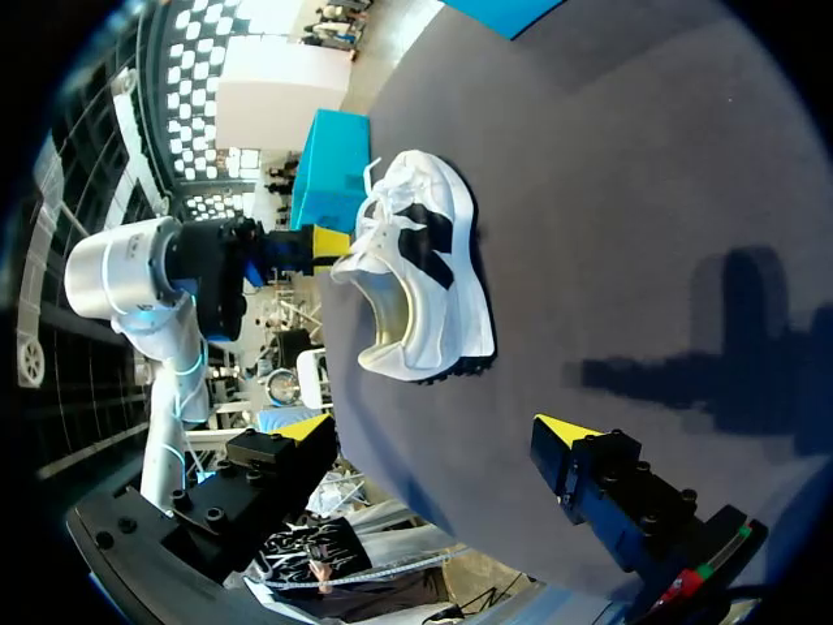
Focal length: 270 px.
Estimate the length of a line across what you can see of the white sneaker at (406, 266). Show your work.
Physical size: about 14.4 cm
Edge pixels: (334, 278), (470, 257)
Size in pixels = sqrt((470 - 334)^2 + (278 - 257)^2) = 138 px
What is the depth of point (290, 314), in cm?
505.3
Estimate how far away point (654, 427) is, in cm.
13.7
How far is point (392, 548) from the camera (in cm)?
105.3
